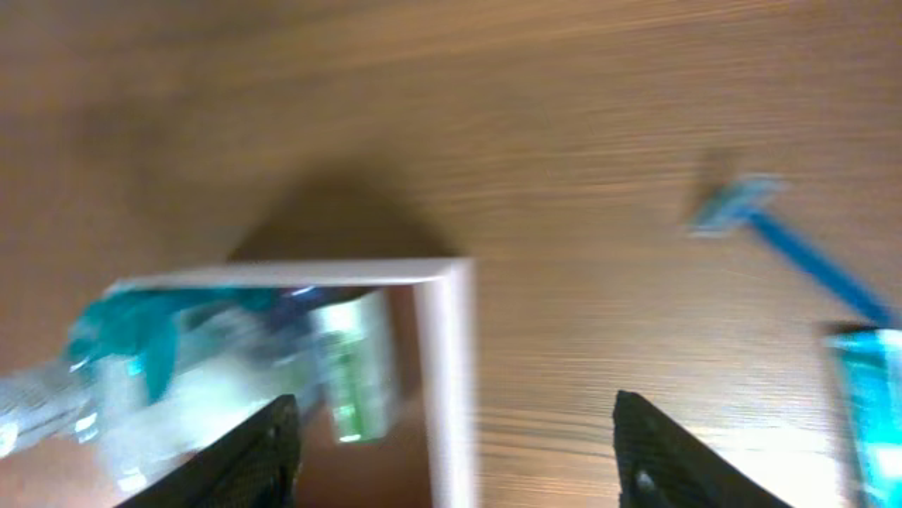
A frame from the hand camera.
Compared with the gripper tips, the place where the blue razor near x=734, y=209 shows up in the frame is higher.
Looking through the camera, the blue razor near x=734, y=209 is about 27 cm away.
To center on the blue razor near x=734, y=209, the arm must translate right.
